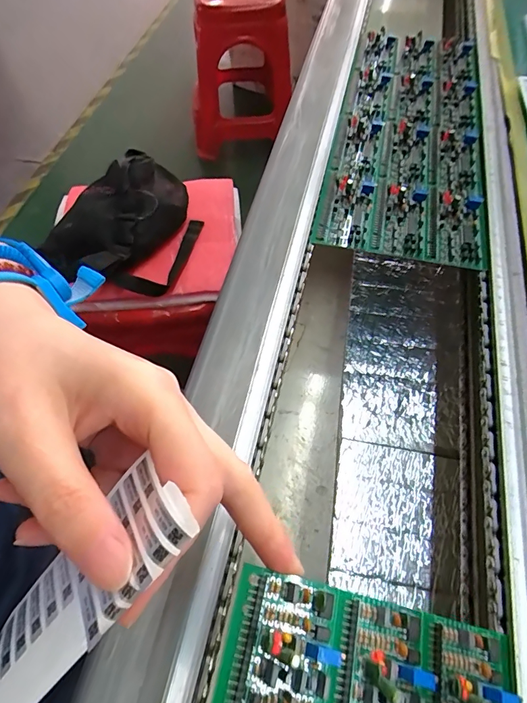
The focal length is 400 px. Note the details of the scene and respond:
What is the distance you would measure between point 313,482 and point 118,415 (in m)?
0.22

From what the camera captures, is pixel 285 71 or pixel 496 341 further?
pixel 285 71

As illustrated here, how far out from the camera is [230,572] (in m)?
0.20

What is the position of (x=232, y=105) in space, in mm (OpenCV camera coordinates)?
(-159, -1243, 2031)

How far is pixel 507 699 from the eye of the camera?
0.16 m

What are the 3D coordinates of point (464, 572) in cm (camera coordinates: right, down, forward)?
(11.2, 12.4, 22.5)

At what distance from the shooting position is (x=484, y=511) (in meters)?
0.21

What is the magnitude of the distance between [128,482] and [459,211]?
11.89 inches

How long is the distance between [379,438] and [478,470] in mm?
97

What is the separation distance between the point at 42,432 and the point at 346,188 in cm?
28.4

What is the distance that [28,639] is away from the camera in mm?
123

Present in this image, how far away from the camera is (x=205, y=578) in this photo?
184mm

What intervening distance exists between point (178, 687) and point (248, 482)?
0.10m

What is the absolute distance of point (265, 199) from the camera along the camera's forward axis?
31.9 cm

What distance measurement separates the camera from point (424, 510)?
29.7 centimetres

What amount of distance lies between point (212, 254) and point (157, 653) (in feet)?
1.83

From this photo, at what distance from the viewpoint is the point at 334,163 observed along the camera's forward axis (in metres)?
0.35

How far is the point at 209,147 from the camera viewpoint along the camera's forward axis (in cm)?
149.8

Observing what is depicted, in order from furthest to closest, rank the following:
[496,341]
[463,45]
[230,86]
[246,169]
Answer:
1. [230,86]
2. [246,169]
3. [463,45]
4. [496,341]

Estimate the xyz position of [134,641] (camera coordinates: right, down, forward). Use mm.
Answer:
(-54, 121, 169)

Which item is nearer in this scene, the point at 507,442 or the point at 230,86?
the point at 507,442

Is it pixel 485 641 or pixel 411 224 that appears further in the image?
pixel 411 224

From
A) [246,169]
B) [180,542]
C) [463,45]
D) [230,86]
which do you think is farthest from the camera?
[230,86]
